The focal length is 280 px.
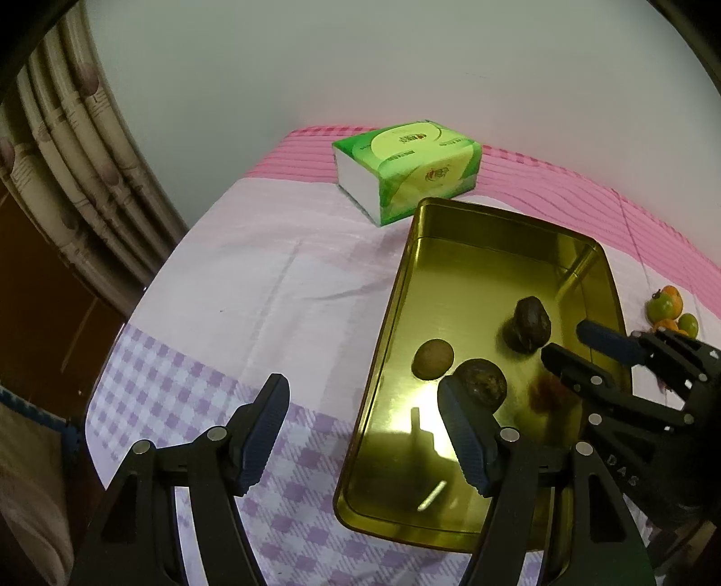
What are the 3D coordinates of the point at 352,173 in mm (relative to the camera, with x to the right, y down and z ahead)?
(-8, -132, 260)

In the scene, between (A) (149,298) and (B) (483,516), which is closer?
(B) (483,516)

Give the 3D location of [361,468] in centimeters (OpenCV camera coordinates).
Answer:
(0.1, 10.4, 15.5)

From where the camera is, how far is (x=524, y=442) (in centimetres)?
6.7

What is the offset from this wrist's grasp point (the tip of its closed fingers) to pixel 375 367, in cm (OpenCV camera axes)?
(0.8, -0.1, 1.3)

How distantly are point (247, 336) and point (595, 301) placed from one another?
29.8 cm

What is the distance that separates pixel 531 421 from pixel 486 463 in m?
0.130

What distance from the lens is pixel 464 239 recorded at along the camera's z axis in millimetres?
237

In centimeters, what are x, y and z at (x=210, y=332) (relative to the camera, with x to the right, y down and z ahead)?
(-13.1, 2.5, 21.8)

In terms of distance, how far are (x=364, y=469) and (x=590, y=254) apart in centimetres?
25.5

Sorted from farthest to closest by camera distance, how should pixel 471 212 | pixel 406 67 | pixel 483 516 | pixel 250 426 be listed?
pixel 406 67 > pixel 471 212 > pixel 483 516 > pixel 250 426

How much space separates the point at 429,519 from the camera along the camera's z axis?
0.132m

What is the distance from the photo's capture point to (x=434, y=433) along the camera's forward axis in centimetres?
16.3

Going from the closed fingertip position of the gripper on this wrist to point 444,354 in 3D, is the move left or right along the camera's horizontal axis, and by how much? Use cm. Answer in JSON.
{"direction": "right", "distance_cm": 5.4}

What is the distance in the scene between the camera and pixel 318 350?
0.653ft

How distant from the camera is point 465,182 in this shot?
0.884 feet

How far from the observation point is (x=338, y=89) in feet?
1.150

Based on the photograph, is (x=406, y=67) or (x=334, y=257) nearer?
(x=334, y=257)

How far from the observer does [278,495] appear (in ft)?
0.483

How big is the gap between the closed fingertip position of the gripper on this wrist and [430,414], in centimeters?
7.2

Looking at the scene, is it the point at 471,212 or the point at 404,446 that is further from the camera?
the point at 471,212

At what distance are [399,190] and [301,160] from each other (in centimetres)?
20.0

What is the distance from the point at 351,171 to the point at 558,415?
28.7 cm

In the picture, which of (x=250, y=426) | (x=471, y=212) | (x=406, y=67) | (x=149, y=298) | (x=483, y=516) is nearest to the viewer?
(x=250, y=426)

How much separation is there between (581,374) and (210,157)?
2.610 ft

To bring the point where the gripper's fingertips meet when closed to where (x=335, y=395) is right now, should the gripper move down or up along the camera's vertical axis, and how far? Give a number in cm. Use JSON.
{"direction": "down", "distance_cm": 2.8}

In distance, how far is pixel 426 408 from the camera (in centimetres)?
17.3
